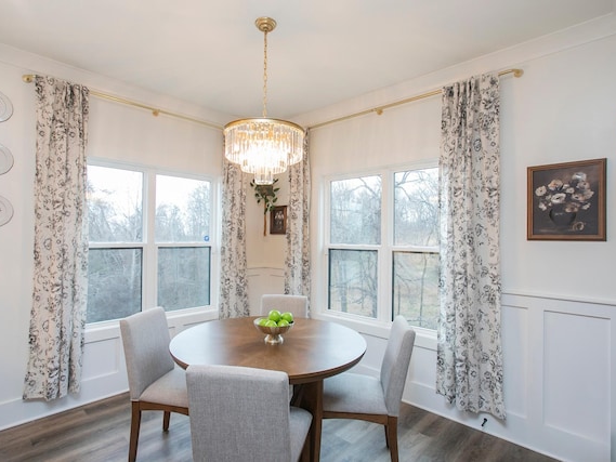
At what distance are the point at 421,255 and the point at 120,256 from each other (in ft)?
8.94

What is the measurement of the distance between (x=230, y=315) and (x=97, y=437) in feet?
5.19

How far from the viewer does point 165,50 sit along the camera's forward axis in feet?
8.15

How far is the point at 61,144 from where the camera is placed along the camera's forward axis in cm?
260

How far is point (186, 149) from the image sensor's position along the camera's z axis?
3.55 m

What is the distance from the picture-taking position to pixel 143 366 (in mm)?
2096

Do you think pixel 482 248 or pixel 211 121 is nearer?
pixel 482 248

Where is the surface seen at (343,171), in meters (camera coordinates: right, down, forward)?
(0.36, -0.61, 3.52)

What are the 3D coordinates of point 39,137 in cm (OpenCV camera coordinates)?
(-202, -70, 253)

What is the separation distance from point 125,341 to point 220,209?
6.50 ft

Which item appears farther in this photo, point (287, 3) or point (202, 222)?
point (202, 222)

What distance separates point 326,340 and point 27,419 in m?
2.36

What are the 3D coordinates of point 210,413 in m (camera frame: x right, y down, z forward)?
(-0.40, 0.74, 1.38)

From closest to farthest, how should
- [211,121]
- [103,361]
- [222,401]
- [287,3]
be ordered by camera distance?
[222,401]
[287,3]
[103,361]
[211,121]

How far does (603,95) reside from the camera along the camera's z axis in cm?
218

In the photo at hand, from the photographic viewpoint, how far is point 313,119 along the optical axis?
375 centimetres

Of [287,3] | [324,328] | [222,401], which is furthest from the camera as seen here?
[324,328]

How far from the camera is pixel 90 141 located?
9.42 feet

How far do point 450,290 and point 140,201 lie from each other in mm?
2880

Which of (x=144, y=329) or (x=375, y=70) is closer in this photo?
(x=144, y=329)

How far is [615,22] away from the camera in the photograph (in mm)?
2132

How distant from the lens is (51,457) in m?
2.13

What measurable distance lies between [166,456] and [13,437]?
1.15 meters
